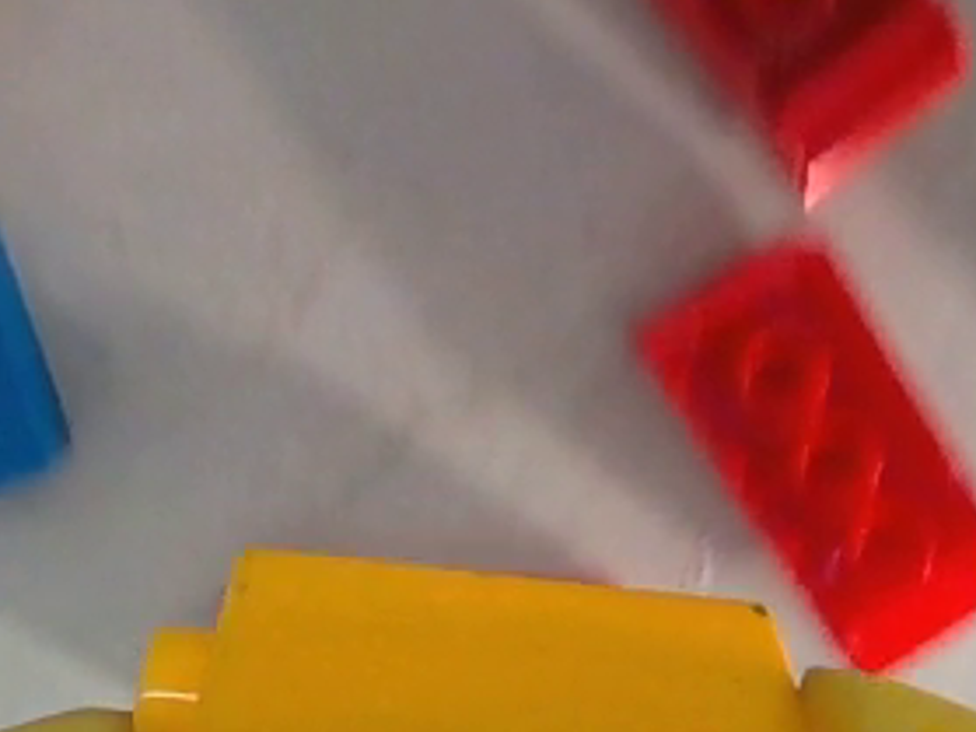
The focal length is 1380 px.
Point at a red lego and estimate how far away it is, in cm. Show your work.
Pixel: (820, 450)
Edges: (716, 277), (947, 631)
Size in the image = sqrt((947 - 716)^2 + (631 - 277)^2) = 423 px
True size: about 6.6 cm
Depth = focal length * true size / size in the image = 1380 * 6.6 / 423 = 21.5 cm
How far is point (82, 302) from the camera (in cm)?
21.9
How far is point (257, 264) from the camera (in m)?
0.220
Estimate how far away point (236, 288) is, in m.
0.220
